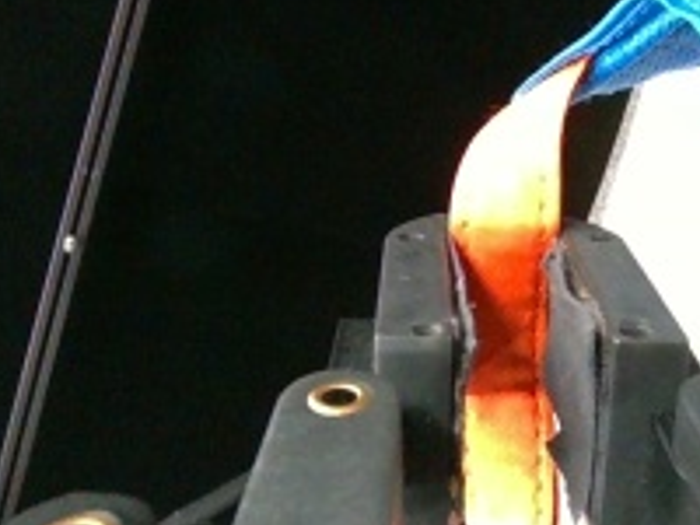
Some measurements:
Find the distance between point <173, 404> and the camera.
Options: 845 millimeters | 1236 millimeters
1236 millimeters

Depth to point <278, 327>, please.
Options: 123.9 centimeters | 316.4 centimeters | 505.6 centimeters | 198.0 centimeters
123.9 centimeters

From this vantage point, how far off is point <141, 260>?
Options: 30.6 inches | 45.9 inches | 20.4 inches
45.9 inches

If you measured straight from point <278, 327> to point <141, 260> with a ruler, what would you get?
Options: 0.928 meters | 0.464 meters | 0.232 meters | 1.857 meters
0.232 meters

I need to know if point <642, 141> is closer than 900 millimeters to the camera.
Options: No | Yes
Yes

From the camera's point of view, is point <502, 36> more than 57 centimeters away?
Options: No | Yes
Yes

